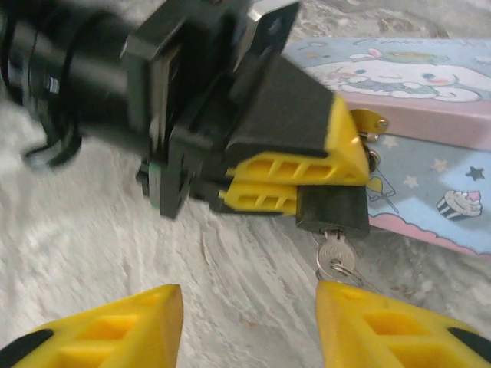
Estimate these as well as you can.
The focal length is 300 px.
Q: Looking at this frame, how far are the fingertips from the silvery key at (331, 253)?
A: The silvery key at (331, 253) is 4.6 cm away.
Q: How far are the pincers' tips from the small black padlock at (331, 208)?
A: Distance is 5.5 cm.
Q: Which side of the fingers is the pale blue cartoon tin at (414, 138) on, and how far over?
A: It comes to 7.6 cm right.
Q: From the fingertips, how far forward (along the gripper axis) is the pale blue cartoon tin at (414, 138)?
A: Approximately 6.2 cm.
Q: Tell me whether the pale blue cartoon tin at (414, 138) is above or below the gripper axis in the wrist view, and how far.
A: About 3.3 cm up.
